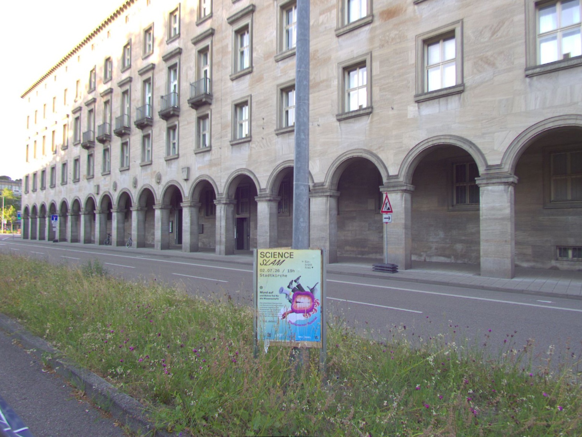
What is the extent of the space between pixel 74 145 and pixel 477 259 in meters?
38.6

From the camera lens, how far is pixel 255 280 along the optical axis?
11.9m

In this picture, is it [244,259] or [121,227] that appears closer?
[244,259]

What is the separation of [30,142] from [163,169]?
3516 centimetres

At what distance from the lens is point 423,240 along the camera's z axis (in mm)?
17462

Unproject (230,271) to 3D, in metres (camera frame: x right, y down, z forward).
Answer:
(-2.50, 2.12, 14.86)

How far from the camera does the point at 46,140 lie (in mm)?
45103

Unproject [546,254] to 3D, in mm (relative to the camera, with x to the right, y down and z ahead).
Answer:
(9888, 1347, 14430)

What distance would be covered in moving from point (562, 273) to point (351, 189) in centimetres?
989

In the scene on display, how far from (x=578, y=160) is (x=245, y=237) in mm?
19065

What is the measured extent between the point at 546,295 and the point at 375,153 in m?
7.82

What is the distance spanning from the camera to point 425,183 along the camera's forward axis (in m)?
17.5

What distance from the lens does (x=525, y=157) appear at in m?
14.9

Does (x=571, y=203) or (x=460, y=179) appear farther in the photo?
(x=460, y=179)

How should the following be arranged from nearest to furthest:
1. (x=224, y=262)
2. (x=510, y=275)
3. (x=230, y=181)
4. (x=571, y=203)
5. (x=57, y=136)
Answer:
(x=510, y=275) → (x=571, y=203) → (x=224, y=262) → (x=230, y=181) → (x=57, y=136)

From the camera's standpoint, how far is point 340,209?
20.5m

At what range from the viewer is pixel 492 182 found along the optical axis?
41.1 ft

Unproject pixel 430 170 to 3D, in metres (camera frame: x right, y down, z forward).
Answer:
(6.56, -2.17, 17.31)

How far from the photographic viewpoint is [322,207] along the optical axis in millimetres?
17042

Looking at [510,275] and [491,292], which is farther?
[510,275]

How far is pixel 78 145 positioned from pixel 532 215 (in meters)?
39.5

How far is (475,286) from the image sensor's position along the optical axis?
1127 cm

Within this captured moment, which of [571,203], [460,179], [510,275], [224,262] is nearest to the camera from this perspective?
[510,275]
